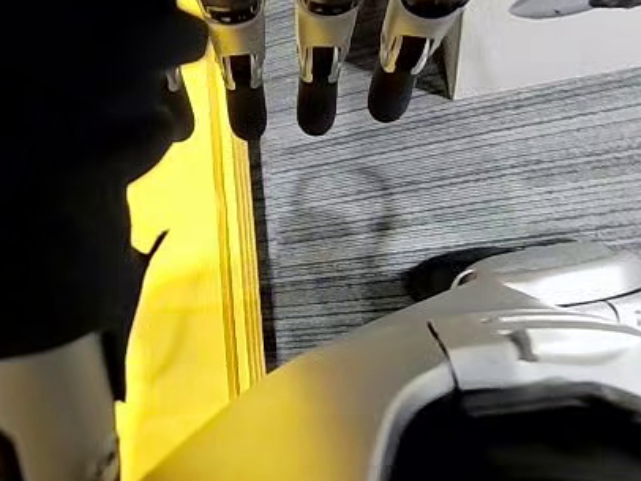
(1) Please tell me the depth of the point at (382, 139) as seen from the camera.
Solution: Somewhere near 0.572 m.
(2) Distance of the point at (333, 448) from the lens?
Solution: The point at (333, 448) sits about 0.080 m away.
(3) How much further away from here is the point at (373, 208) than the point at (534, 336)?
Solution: Around 0.492 m, I think.
